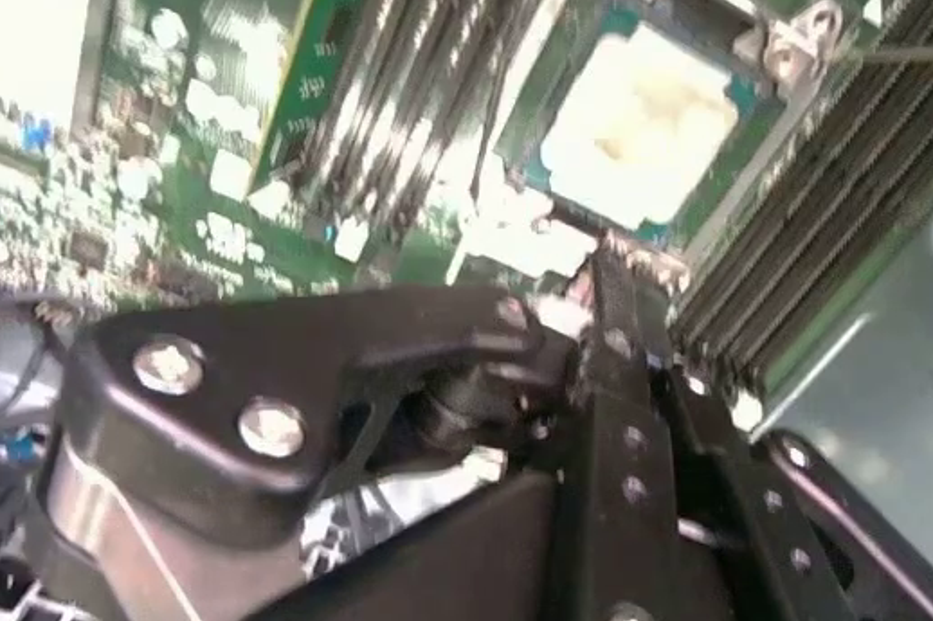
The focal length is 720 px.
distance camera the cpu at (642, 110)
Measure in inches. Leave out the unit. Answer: 7
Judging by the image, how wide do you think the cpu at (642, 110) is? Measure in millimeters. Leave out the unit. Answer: 44
